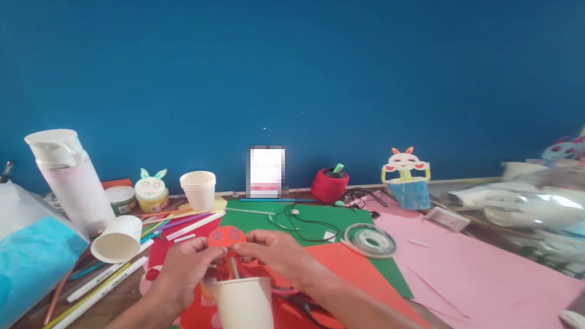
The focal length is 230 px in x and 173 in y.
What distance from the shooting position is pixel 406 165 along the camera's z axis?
580mm

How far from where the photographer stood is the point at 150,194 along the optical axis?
411 mm

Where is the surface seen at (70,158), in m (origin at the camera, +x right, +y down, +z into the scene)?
(-0.285, -0.010, 0.241)

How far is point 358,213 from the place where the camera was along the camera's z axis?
0.54m

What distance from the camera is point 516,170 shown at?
2.274 ft

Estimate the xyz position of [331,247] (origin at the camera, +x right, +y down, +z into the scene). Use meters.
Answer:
(0.060, 0.188, 0.437)

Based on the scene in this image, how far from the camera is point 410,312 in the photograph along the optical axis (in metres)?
0.36

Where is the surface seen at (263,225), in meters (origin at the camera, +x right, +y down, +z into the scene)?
(-0.057, 0.156, 0.453)

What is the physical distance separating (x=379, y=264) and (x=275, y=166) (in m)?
0.27

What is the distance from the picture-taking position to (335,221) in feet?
1.63

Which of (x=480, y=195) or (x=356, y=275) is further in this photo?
(x=480, y=195)

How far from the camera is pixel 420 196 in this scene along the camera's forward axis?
0.54 metres

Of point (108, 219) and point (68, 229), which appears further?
point (108, 219)

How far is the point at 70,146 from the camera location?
237 millimetres

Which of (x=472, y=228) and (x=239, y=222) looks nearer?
(x=239, y=222)

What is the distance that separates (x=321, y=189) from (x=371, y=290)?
242mm

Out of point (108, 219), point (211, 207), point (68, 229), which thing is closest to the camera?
point (68, 229)

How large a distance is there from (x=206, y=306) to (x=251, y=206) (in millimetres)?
246

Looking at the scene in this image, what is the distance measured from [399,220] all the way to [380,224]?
0.04 m

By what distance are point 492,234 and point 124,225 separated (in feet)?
2.15

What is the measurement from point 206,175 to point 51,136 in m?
0.27

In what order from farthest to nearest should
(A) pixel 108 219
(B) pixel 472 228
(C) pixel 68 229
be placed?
(B) pixel 472 228
(A) pixel 108 219
(C) pixel 68 229

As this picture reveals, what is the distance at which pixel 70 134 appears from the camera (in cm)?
25.5
